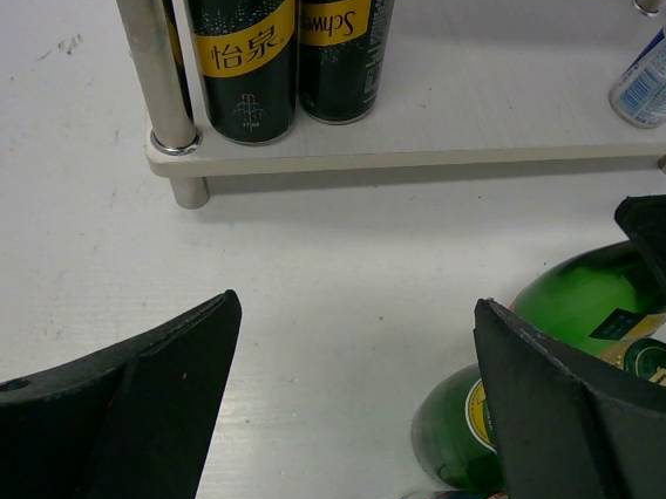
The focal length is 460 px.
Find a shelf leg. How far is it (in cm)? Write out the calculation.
Position in the image: (191, 190)
Opposite edges: (174, 194), (209, 192)
Apparent span = √((209 - 174)² + (194 - 192)²) = 35 px
Actual span ≈ 2.4 cm
Distance = focal length × actual span / apparent span = 460 × 2.4 / 35 = 31.5 cm
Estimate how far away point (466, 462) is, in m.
0.216
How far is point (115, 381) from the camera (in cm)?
8.0
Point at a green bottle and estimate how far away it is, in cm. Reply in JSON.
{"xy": [600, 299], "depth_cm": 23.9}
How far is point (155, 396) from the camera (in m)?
0.093
